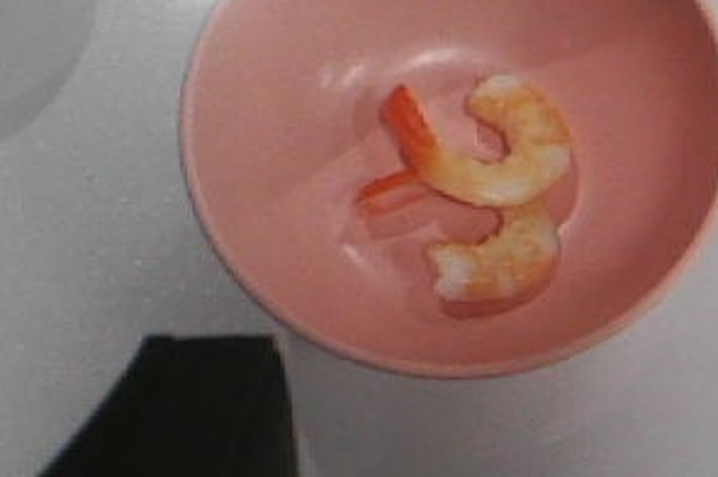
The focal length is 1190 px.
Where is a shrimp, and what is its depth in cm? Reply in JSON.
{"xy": [512, 261], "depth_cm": 32.0}
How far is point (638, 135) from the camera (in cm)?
32.0
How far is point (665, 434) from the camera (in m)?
0.316
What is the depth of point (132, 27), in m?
0.364
